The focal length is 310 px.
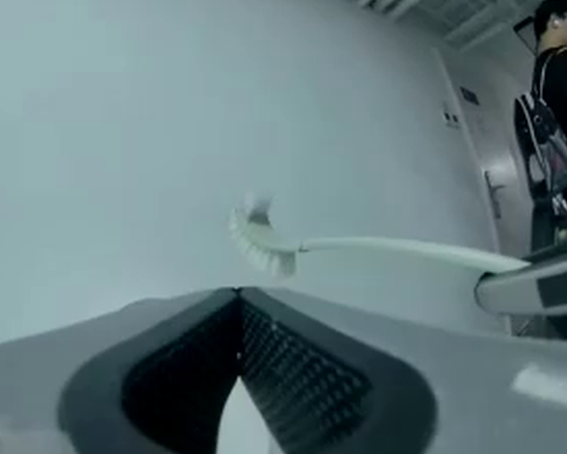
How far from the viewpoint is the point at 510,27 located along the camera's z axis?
6.774 feet

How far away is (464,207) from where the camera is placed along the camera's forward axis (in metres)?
1.674

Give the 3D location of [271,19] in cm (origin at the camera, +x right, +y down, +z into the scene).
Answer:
(-2.6, -85.6, 110.3)

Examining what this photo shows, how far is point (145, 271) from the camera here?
720 mm

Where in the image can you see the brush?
(388, 248)

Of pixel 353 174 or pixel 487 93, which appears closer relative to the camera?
pixel 353 174

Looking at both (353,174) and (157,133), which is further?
(353,174)

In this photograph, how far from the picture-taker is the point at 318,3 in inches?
51.90

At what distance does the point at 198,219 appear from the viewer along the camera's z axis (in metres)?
0.814

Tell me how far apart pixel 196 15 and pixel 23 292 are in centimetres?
101.7

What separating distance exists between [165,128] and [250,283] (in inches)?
19.29

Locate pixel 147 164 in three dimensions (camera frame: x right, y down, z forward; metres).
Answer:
(-0.355, -0.153, 0.752)

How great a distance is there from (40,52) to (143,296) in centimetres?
72.0

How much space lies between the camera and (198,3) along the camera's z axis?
0.913 metres

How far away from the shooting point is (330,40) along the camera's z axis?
129.9 centimetres

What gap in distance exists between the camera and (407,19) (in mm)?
1858

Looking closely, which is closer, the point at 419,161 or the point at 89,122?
the point at 89,122

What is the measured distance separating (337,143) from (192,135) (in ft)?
1.895
